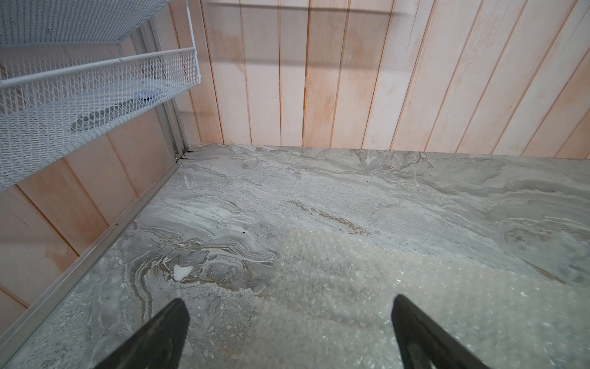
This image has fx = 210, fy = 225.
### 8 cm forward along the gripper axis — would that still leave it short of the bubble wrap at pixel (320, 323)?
No.

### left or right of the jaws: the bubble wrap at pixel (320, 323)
right

